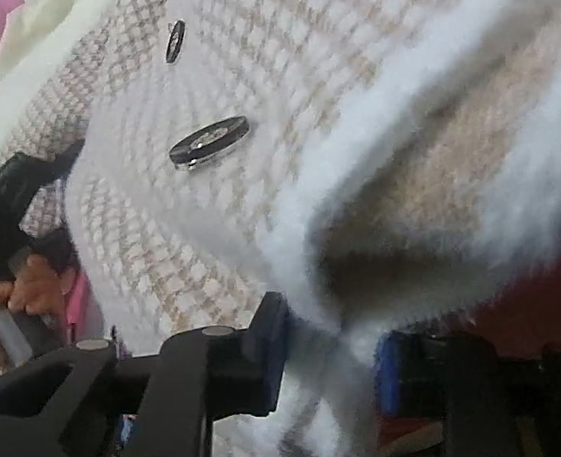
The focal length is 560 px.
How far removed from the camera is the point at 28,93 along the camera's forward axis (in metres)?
0.65

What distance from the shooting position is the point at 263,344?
0.333 ft

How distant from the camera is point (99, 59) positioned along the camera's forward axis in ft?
1.82

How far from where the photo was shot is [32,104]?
1.969 ft

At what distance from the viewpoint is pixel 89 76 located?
55.0 cm

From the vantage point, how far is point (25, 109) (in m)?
0.61

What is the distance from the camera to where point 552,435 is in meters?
0.07

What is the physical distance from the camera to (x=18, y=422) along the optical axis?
6.7 cm

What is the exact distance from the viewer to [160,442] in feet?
0.22

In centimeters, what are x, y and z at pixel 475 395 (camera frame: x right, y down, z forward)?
(2.8, 2.4, 7.6)
